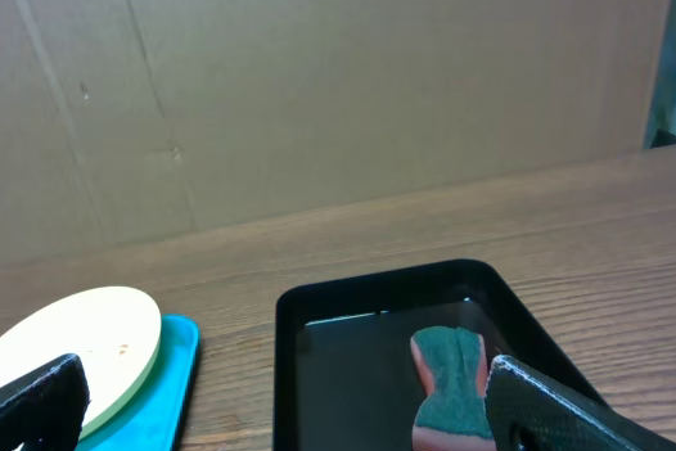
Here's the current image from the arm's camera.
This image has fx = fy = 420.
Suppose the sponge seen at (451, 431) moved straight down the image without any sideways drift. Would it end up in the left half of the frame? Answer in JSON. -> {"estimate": "no"}
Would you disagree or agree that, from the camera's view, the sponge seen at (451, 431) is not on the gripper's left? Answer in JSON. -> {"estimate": "agree"}
